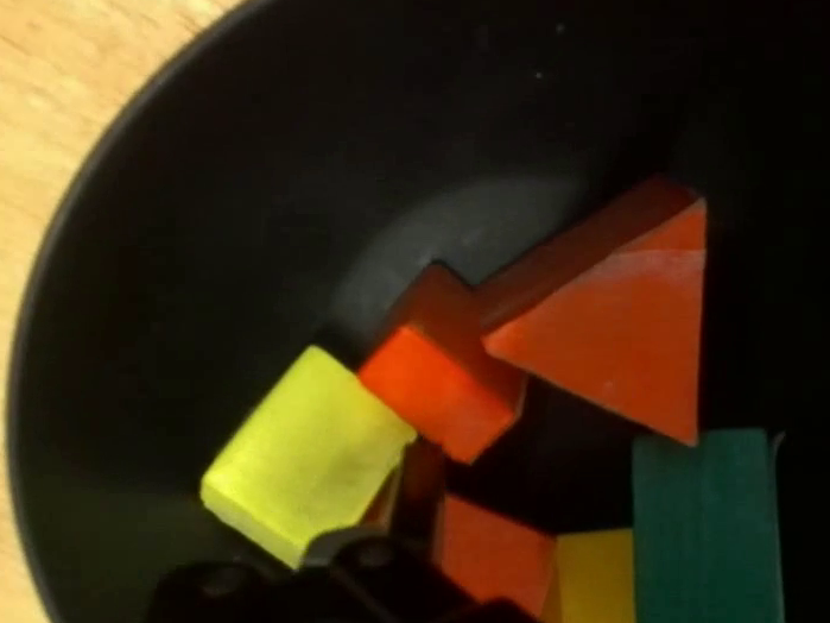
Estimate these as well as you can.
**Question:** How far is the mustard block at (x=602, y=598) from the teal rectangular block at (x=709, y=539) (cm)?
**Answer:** Roughly 3.4 centimetres.

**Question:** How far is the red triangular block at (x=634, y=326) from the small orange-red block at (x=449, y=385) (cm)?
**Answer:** Roughly 3.6 centimetres.

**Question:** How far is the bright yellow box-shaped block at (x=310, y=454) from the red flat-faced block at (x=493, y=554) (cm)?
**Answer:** Roughly 4.2 centimetres.

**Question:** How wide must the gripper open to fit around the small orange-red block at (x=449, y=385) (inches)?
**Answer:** Roughly 1.1 inches.

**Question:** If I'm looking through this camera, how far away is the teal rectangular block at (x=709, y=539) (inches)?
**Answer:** Roughly 6.5 inches.

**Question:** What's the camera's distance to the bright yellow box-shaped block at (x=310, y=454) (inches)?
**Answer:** Roughly 6.5 inches.

